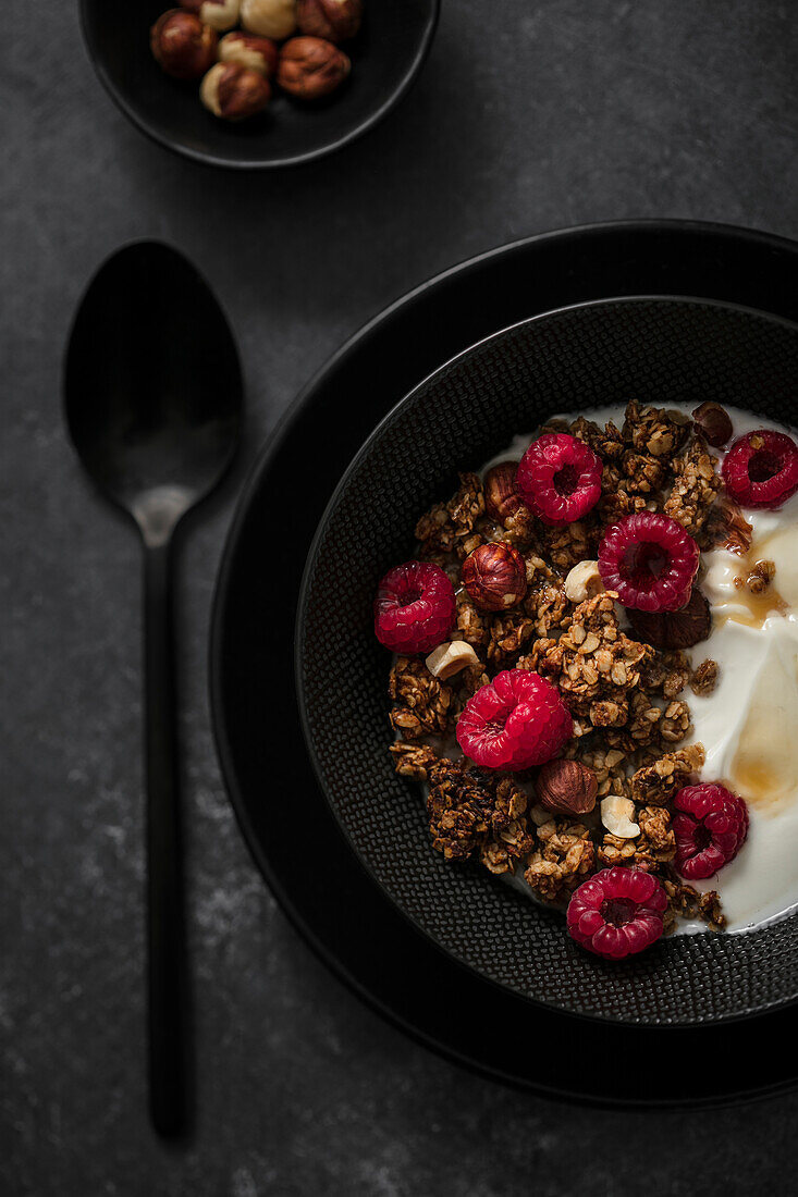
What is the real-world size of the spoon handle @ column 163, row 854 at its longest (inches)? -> 5.4 inches.
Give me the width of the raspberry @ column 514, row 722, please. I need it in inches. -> 0.8 inches.
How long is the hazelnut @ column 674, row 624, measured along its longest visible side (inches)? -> 0.7 inches.
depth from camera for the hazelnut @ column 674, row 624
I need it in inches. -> 12.6 inches.
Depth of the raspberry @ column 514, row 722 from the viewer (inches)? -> 11.9 inches.
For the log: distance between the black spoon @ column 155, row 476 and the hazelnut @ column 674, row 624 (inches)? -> 5.0 inches.
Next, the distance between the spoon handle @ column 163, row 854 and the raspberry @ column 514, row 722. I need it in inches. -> 3.8 inches.
